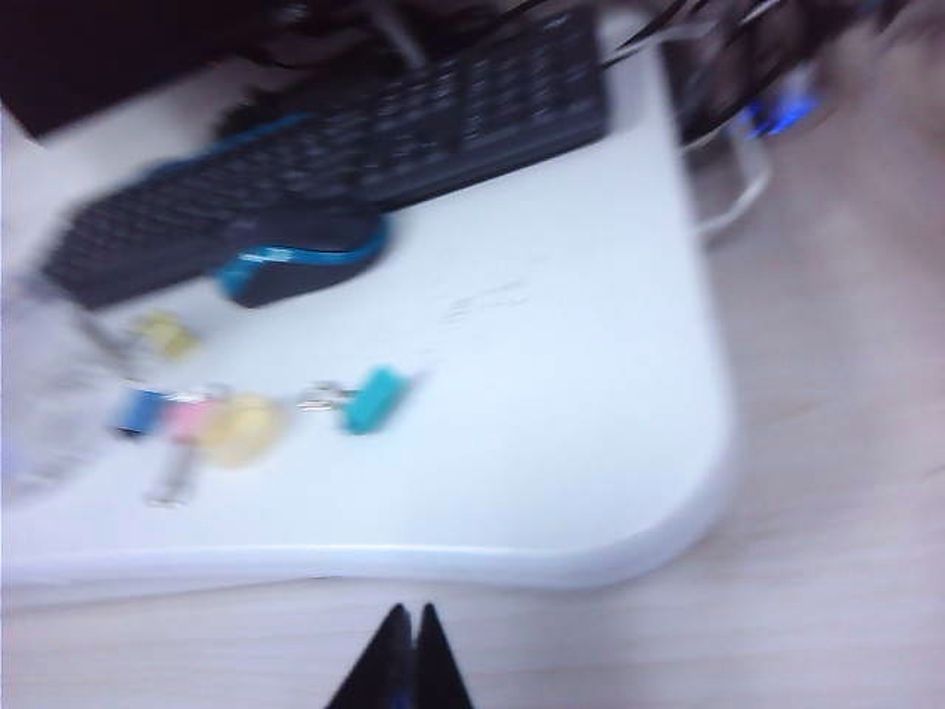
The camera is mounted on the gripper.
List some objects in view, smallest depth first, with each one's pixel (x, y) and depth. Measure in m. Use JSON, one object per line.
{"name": "teal binder clip", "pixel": [365, 409], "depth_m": 0.243}
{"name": "blue binder clip", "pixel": [141, 414], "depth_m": 0.314}
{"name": "black computer mouse", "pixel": [282, 250], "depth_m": 0.333}
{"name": "white cable", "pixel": [750, 155], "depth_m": 0.350}
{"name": "black keyboard", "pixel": [536, 93], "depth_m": 0.366}
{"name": "clear plastic container", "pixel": [62, 377], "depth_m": 0.393}
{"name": "white cable", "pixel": [688, 31], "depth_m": 0.416}
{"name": "black monitor", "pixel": [62, 62], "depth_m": 0.506}
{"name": "white cable", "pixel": [403, 46], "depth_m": 0.512}

